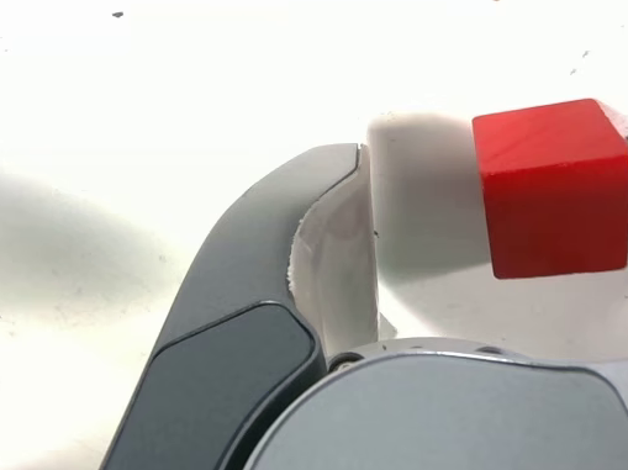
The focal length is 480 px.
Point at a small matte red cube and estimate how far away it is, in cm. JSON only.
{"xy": [550, 189], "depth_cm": 13.2}
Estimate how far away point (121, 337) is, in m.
0.264
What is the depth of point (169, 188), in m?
0.203
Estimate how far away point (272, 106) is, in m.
0.175
